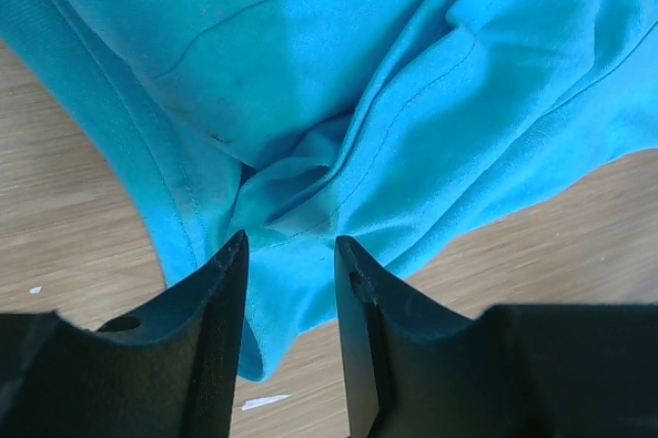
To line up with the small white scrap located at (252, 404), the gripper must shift left.
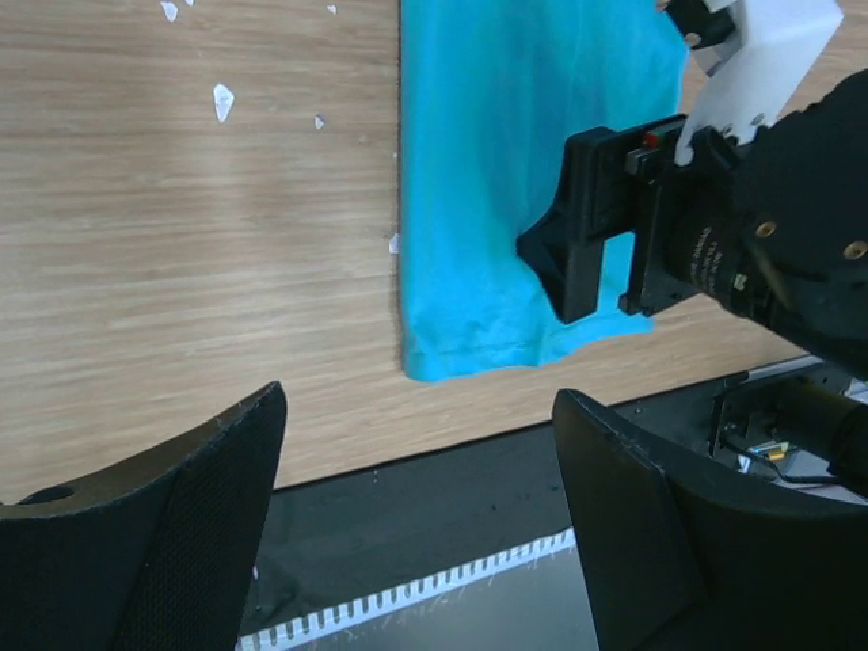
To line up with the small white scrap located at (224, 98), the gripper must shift left.
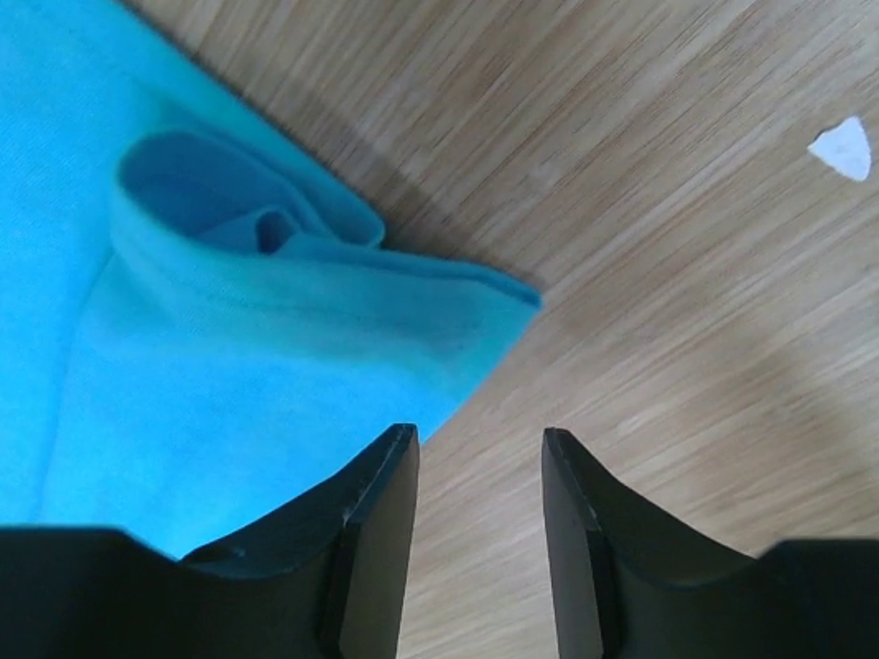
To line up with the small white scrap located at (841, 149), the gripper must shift right.
